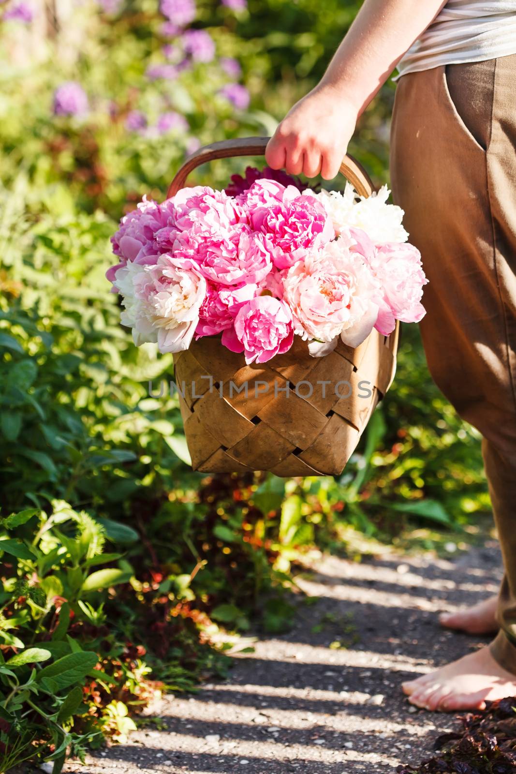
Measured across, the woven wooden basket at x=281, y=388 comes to 0.8 ft.
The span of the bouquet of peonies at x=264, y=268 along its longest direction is 1.1 ft.
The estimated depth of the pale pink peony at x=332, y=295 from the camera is 4.2 ft.
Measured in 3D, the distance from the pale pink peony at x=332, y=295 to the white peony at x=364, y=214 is 0.4 ft.
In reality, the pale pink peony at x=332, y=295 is 0.4 ft wide.
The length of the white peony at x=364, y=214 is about 0.4 ft.
